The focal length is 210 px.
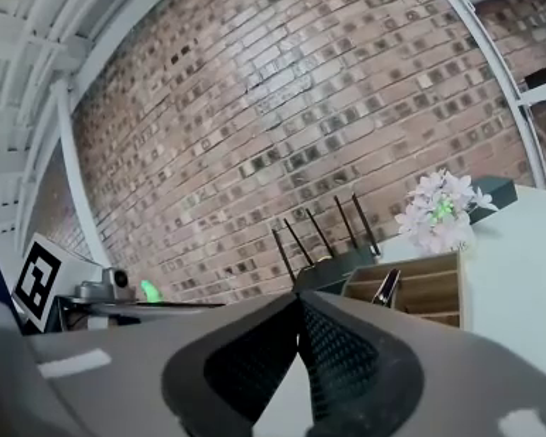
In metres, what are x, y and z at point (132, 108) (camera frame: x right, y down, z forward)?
(-0.801, -0.579, 1.008)

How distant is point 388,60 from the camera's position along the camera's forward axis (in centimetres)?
53.0

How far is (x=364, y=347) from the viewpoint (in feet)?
0.207

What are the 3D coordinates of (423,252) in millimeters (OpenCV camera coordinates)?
(307, 79, 380)

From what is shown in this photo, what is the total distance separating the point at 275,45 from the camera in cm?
65.5

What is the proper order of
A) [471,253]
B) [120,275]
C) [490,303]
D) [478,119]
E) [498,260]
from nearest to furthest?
[120,275] → [490,303] → [498,260] → [471,253] → [478,119]

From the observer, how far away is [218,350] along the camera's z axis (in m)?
0.063

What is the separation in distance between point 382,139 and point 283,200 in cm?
41.4

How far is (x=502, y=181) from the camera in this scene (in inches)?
15.31

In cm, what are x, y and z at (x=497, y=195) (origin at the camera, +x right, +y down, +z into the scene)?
(59.3, -4.1, 39.0)

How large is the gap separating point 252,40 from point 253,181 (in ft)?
1.872

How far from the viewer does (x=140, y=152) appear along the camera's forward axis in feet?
3.409

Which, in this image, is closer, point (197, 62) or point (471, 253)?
point (471, 253)

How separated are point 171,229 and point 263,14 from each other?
3.483 feet

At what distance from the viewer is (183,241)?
105.0 cm

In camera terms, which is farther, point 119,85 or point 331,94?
point 119,85

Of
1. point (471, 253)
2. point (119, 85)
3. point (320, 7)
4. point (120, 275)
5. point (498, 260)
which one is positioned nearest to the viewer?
point (120, 275)

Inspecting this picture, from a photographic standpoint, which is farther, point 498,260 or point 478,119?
point 478,119

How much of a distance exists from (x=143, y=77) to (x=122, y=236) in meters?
0.963

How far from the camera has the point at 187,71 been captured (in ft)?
2.696

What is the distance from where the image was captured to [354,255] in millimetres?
616

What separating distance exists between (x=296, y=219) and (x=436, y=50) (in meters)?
0.794

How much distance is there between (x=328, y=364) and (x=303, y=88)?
0.782 m
